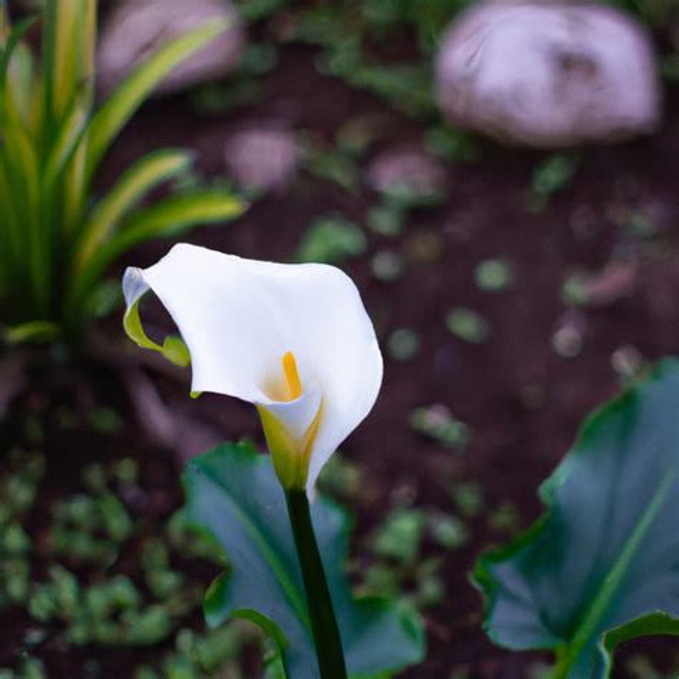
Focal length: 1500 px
Q: Straight-line distance, the gray rock at (262, 158) to the white calla lily flower at (270, 347)?
A. 37.2 cm
B. 107.0 cm
C. 63.1 cm
A: C
Q: is the gray rock at (262, 158) further away than 200 cm from cam
A. No
B. Yes
A: A
Q: Seen from the camera, which is farther off, the white calla lily flower at (270, 347) or the small green leaf on soil at (331, 241)?
A. the white calla lily flower
B. the small green leaf on soil
A: B
